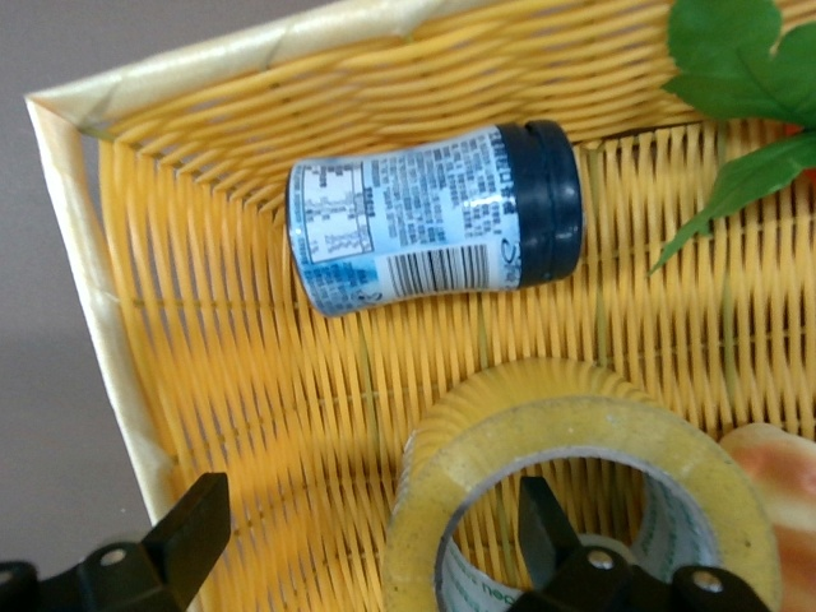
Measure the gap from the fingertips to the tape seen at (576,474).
78 millimeters
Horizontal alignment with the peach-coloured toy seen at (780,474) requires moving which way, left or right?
Right
